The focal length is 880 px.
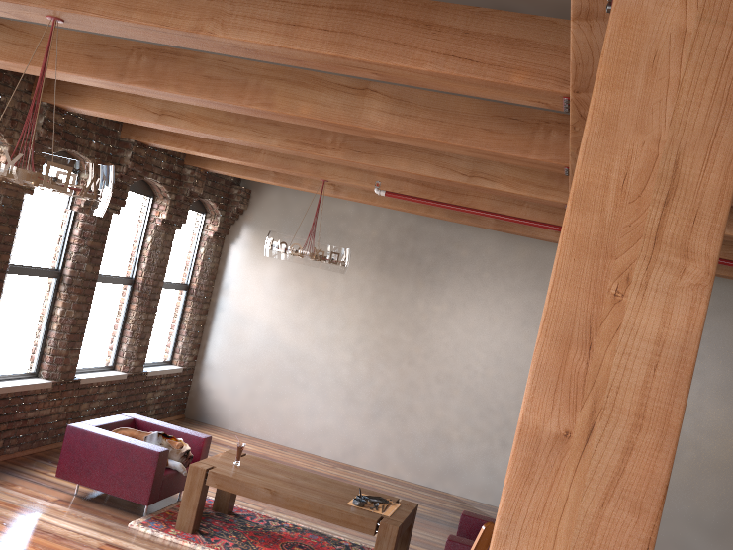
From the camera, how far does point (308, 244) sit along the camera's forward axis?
7.75m

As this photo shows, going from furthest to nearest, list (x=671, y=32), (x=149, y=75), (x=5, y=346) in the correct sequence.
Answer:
(x=5, y=346)
(x=149, y=75)
(x=671, y=32)

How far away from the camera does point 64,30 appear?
5.32m

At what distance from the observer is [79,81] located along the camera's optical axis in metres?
5.50

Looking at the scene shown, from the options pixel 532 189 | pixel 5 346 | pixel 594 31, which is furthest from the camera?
pixel 5 346

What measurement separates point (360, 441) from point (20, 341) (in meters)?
4.58

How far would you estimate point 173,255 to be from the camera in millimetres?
10677

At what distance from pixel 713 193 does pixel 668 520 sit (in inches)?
372

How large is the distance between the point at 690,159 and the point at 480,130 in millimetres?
3101

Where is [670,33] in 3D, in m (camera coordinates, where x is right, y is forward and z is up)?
(0.58, 1.69, 0.46)

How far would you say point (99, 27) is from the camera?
3814 mm

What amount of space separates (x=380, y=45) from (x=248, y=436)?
8.63 metres

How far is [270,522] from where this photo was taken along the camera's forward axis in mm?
7777

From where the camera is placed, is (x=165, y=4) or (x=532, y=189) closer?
(x=165, y=4)

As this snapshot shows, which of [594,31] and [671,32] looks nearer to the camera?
[671,32]

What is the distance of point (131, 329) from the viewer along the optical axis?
9.79 metres

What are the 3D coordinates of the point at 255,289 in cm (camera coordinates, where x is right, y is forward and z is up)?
(-145, 1145, -19)

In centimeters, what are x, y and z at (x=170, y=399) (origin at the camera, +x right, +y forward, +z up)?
(-247, 1104, -157)

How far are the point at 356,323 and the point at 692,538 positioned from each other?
182 inches

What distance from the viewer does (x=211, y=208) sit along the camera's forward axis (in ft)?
36.5

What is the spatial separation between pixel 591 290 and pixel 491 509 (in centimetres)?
916

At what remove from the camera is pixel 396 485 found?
1050 cm
